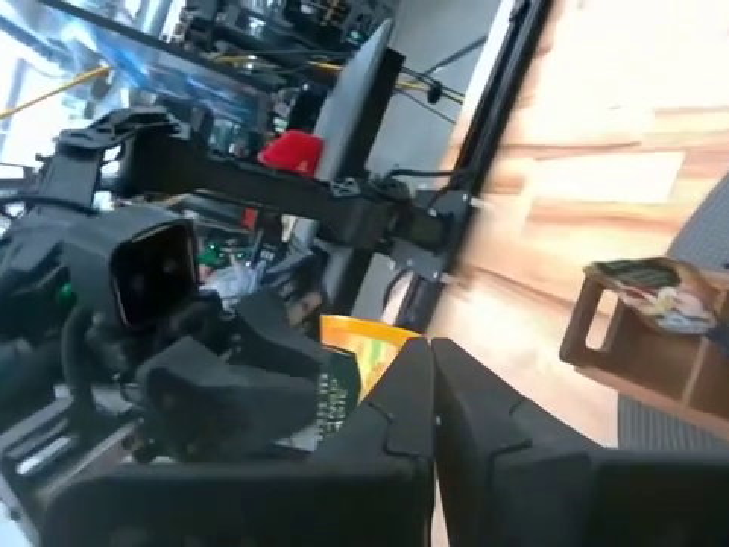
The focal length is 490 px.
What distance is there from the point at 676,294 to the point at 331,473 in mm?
289

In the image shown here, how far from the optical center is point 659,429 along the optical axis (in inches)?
11.92

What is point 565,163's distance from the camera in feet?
1.620

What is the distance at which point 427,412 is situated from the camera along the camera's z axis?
2.77 inches

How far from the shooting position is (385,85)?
0.953 meters

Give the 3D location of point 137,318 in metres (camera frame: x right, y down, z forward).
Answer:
(-0.104, 0.021, 0.230)

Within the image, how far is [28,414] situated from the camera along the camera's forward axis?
0.241 m

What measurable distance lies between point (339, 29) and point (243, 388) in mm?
6074

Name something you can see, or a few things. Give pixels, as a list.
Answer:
- orange sachet (350, 365)
- tray (691, 357)

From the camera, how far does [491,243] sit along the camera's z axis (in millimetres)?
584

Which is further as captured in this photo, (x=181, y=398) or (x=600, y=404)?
(x=600, y=404)

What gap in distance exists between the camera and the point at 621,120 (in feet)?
1.421

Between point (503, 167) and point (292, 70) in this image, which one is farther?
point (292, 70)

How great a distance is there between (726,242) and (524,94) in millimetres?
387

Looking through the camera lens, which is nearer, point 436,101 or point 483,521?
point 483,521

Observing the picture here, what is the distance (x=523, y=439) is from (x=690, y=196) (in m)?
0.356

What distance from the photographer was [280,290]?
26.8cm

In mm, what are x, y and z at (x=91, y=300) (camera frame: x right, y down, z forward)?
(-125, 12, 230)
